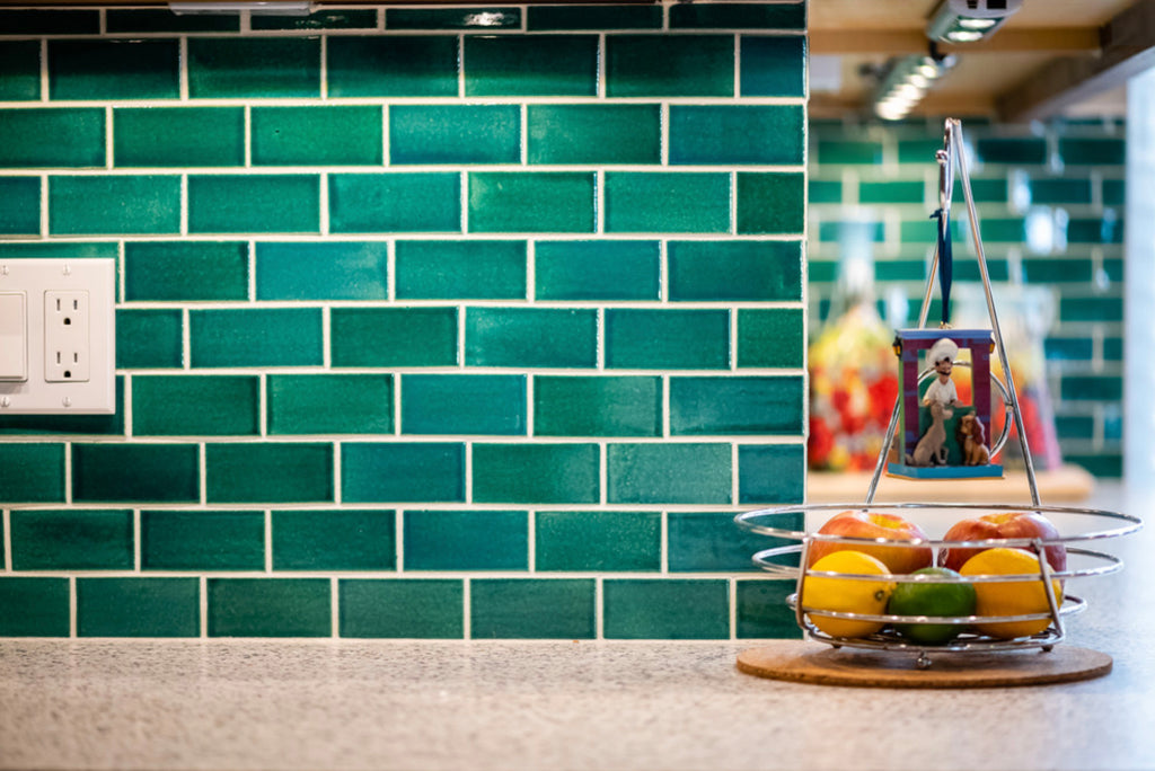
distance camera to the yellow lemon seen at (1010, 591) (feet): 4.5
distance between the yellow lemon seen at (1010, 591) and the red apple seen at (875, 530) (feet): 0.3
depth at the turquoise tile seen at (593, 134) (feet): 5.0
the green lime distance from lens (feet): 4.4
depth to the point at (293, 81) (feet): 5.1
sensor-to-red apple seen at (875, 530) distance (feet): 4.6
